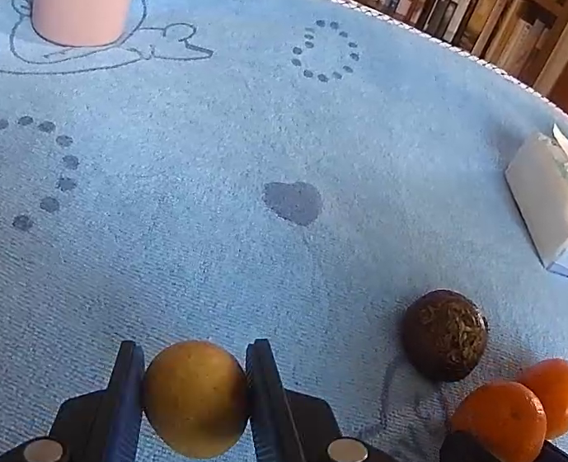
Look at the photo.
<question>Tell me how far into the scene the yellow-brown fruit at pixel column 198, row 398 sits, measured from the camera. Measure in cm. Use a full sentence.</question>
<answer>The distance between the lens and the yellow-brown fruit at pixel column 198, row 398 is 10.7 centimetres.</answer>
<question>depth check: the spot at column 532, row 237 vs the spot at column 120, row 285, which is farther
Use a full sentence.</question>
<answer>Of the spot at column 532, row 237 and the spot at column 120, row 285, the camera is farther from the spot at column 532, row 237.</answer>
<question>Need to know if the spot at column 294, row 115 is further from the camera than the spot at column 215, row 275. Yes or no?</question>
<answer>Yes.</answer>
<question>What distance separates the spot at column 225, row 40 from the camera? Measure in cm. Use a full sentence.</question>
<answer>The camera is separated from the spot at column 225, row 40 by 33.5 centimetres.</answer>
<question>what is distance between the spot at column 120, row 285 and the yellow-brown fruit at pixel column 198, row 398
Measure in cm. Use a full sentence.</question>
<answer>The distance of the spot at column 120, row 285 from the yellow-brown fruit at pixel column 198, row 398 is about 8.0 centimetres.</answer>
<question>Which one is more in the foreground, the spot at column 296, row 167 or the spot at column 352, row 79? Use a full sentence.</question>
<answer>Checking the spot at column 296, row 167 against the spot at column 352, row 79, the one with less depth is the spot at column 296, row 167.</answer>
